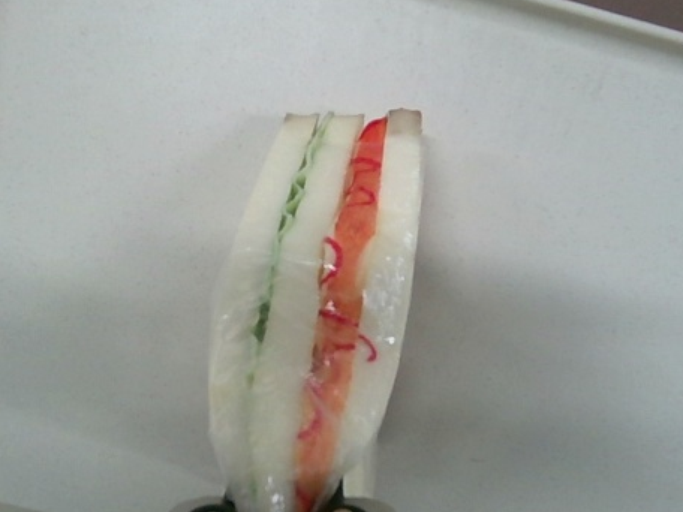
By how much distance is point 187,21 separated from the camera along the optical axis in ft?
0.69

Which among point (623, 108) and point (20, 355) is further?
point (20, 355)

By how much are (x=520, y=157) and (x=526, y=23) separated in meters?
0.05

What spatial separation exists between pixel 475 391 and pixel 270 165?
0.405ft

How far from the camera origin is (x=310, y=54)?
0.21 meters

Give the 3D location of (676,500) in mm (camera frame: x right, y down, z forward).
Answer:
(140, 103, 237)

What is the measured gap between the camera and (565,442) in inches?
9.22

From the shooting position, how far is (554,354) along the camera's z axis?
0.23 meters

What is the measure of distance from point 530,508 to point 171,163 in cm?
20.3

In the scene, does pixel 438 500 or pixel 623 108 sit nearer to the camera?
pixel 623 108

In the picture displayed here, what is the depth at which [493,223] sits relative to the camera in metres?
0.22

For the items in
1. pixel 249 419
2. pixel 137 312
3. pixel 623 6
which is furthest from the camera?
pixel 137 312

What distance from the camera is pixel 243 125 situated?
0.707ft

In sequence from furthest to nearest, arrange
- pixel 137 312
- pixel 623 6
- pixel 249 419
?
pixel 137 312
pixel 623 6
pixel 249 419

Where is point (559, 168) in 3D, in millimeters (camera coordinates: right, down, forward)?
(80, -32, 215)

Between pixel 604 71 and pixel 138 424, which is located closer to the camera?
pixel 604 71

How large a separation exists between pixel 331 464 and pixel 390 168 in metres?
0.09

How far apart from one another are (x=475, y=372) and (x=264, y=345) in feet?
0.39

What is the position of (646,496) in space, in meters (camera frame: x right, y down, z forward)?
(0.128, 0.101, 0.238)

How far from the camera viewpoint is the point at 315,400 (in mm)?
131

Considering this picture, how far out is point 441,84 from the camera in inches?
8.32

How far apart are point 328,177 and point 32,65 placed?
0.13 m

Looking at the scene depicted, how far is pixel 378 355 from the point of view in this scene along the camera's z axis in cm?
13.9
